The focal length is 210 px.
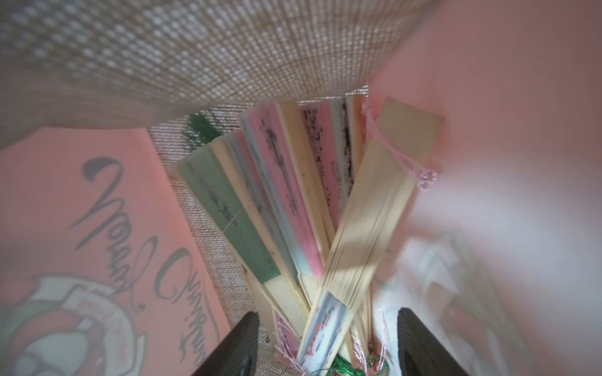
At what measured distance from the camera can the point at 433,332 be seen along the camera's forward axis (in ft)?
0.507

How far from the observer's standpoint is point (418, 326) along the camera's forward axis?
0.075 m
